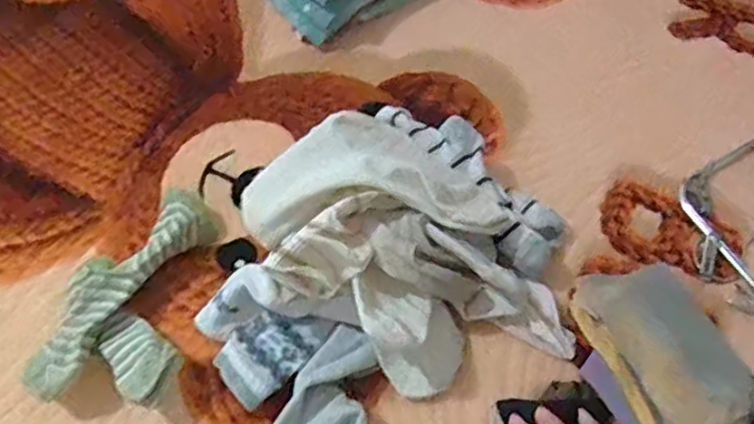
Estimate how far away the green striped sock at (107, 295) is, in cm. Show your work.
Opposite edges: (169, 191), (64, 394)
Actual size ≈ 20.9 cm
Size in pixels = √((169 − 64)² + (394 − 191)²) = 229 px
Focal length ≈ 650 px
Distance = focal length × actual size / size in pixels = 650 × 20.9 / 229 = 59.3 cm
